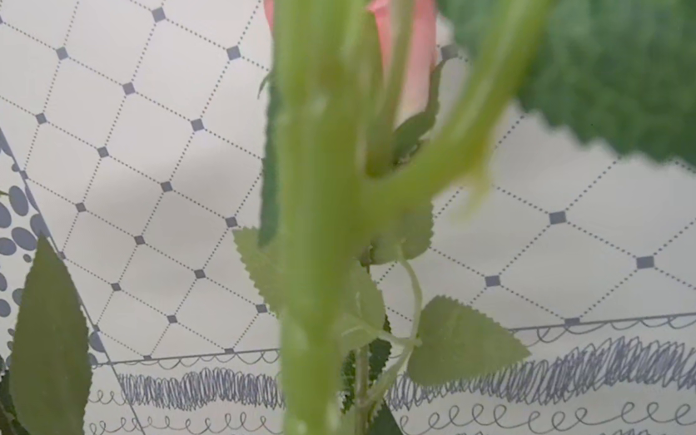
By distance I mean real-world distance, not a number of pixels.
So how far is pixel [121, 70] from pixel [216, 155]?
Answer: about 7 centimeters
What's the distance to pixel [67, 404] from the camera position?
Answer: about 17 centimeters
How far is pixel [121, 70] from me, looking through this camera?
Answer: about 30 centimeters
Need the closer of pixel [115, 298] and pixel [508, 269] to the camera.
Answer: pixel [508, 269]
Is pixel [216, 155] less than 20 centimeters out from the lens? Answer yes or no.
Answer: no
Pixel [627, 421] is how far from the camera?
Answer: about 32 centimeters
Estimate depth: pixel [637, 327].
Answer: about 29 centimeters
